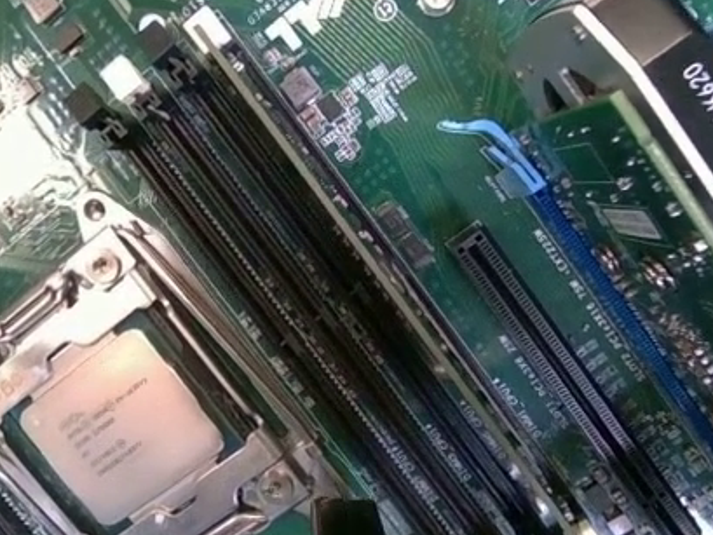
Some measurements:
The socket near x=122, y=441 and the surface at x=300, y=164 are 9 centimeters apart.
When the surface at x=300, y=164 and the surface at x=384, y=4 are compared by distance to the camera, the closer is the surface at x=300, y=164.
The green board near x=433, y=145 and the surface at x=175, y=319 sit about 7 centimeters from each other.
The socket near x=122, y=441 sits 16 centimeters from the camera.
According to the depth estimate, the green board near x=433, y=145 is 16 centimeters from the camera.
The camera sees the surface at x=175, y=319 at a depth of 16 centimeters.
